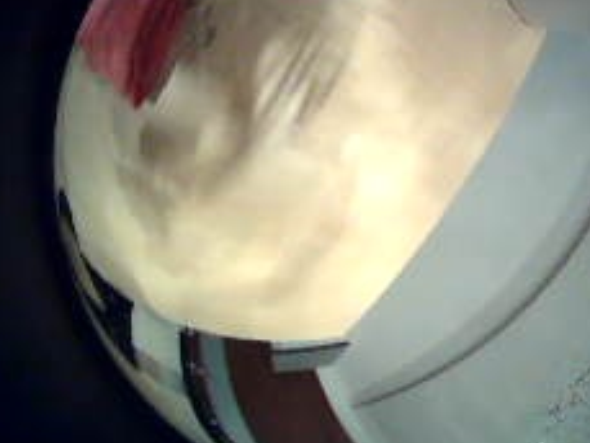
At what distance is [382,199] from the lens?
0.158 m

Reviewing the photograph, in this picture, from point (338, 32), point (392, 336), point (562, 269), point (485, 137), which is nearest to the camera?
point (338, 32)

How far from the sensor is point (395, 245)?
0.669 feet

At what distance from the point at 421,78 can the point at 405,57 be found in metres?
0.020

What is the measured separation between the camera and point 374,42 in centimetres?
7.7

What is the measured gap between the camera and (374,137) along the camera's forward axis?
12.0cm

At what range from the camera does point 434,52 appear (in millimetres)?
73

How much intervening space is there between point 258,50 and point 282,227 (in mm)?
125

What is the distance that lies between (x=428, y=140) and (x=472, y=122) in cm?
5.6

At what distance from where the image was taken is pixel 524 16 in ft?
0.047

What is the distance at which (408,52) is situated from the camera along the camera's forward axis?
7.8cm

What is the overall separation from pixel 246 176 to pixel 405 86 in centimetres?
12.7

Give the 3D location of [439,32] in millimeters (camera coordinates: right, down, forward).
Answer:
(81, -127, 62)

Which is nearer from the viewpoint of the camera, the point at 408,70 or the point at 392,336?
the point at 408,70

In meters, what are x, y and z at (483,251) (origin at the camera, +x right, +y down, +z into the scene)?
(0.535, 0.141, 0.414)

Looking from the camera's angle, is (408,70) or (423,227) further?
(423,227)

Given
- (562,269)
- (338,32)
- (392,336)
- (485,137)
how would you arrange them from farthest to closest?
(392,336) > (562,269) > (485,137) > (338,32)

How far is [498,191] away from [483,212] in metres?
0.086

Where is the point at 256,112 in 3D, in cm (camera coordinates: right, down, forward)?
(-2.8, -6.1, 11.1)

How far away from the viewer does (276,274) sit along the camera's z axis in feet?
0.688

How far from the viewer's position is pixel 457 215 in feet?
1.639

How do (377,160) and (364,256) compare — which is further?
(364,256)

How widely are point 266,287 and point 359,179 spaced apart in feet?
0.499
